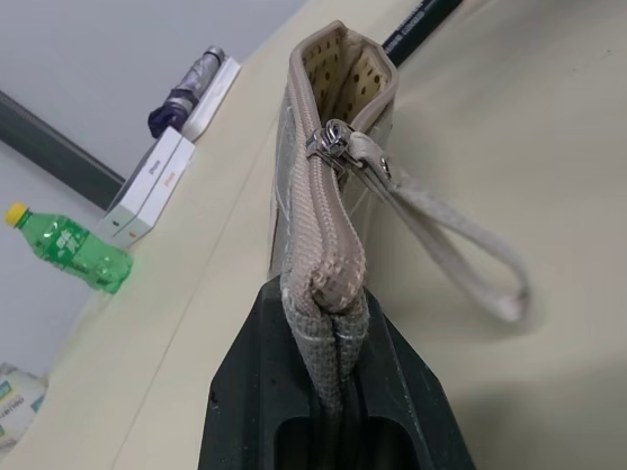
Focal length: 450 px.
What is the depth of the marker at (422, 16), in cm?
28.9
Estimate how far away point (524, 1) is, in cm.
22.2
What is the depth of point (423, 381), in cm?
6.3
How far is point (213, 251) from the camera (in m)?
0.358
